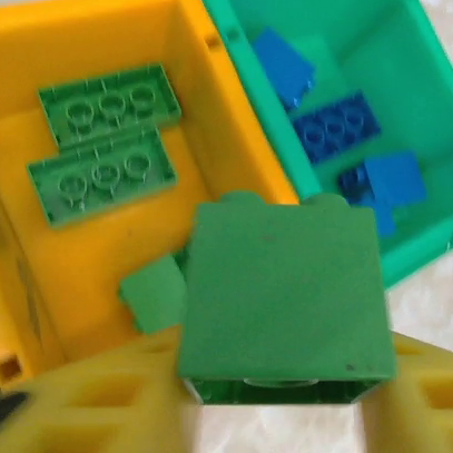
**Question:** From the wrist cam's point of view, where is the yellow-orange bin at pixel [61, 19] relative to the gripper's aim, horizontally and vertically? Use cm. Roughly is fine.
**Answer:** left 9 and up 6

**Question:** How far is it from the fingertips to the green brick? Use cm. Roughly is fine. Number only.
**Answer:** 3

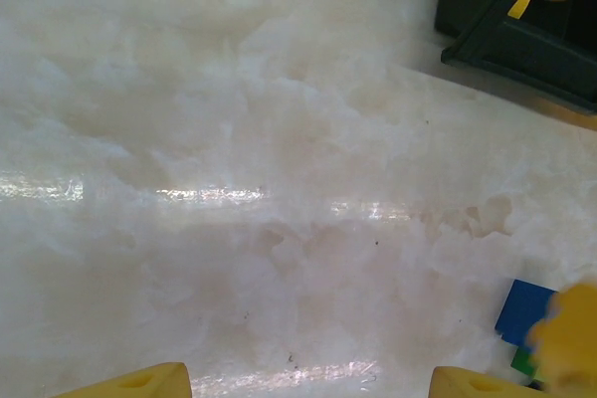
**Question:** From the wrist cam's point of view, where is the black bin at pixel [532, 55] relative to the gripper's aim, horizontally and vertically? Use cm. Roughly is fine.
**Answer:** right 11 and up 7

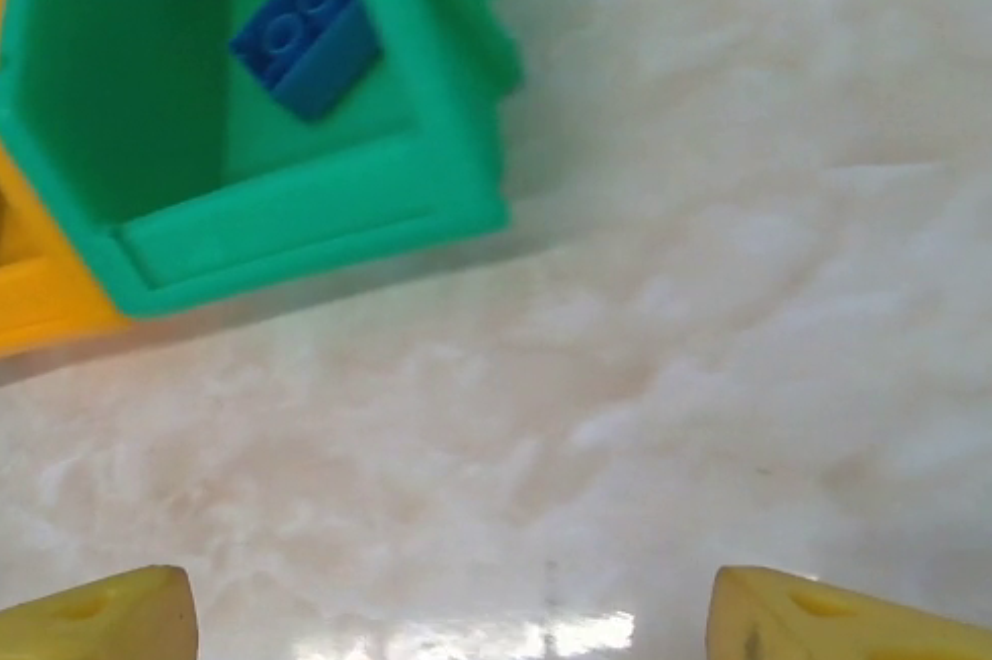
**Question:** From the wrist cam's point of view, where is the green bin at pixel [235, 227] relative to the gripper's aim, horizontally and vertically? Use cm. Roughly is fine.
**Answer:** left 5 and up 0

